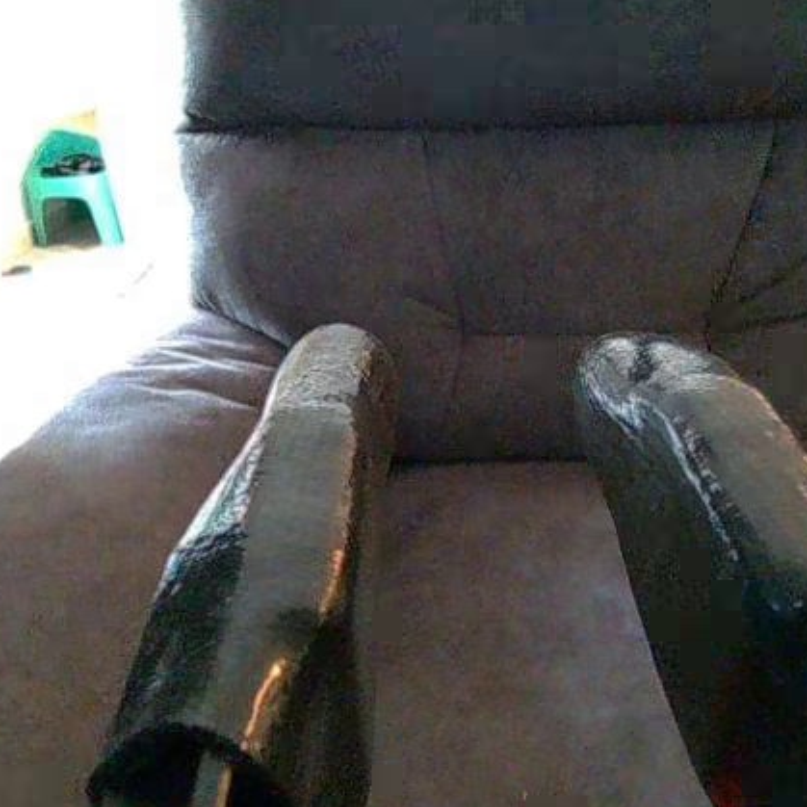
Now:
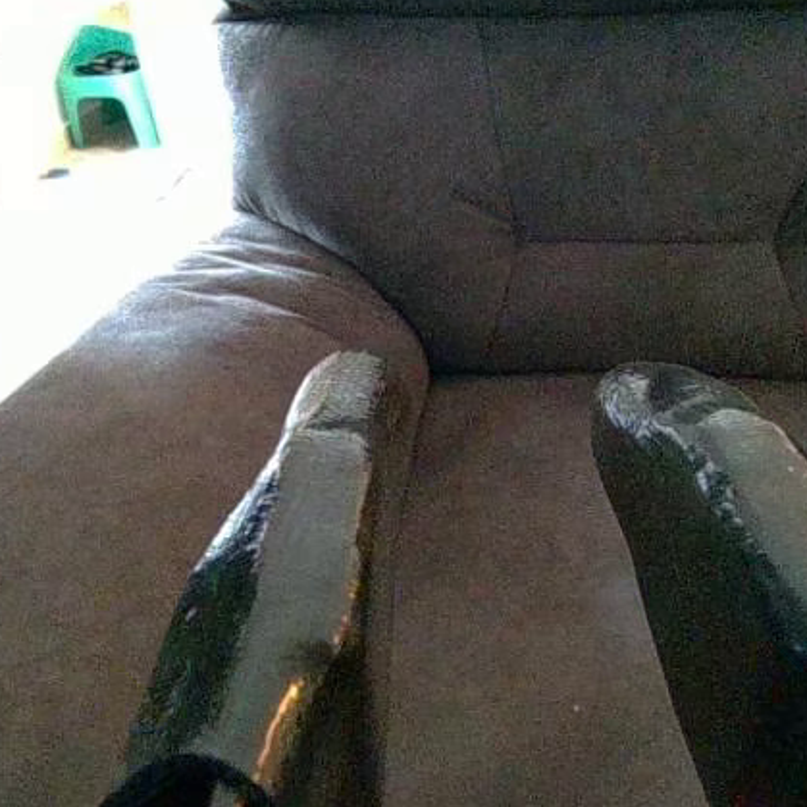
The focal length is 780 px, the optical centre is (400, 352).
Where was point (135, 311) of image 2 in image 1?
[91, 405]
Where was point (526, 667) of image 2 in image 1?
[475, 754]
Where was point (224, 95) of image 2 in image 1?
[183, 199]
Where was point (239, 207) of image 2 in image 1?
[197, 304]
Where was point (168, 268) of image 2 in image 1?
[124, 364]
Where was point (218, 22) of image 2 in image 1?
[179, 132]
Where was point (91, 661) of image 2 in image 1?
[33, 758]
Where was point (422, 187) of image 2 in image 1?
[372, 285]
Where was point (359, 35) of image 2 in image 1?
[311, 146]
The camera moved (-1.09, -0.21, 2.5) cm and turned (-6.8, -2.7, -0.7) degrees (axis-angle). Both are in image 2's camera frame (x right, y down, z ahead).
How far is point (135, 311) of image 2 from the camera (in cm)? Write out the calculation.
Match in image 1: (91, 405)
Lens distortion: small
Without the rotation = (91, 405) rotated by (6.8, 2.7, 0.7) degrees = (133, 309)
Parallax in x = 133 − 135 = -2 px, too small to triangulate
Depth by eye ≈ 61.2 cm
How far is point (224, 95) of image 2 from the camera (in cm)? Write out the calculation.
Match in image 1: (183, 199)
Lens distortion: small
Without the rotation = (183, 199) rotated by (6.8, 2.7, 0.7) degrees = (219, 100)
Parallax in x = 219 − 224 = -5 px, too small to triangulate
Depth by eye ≈ 75.6 cm
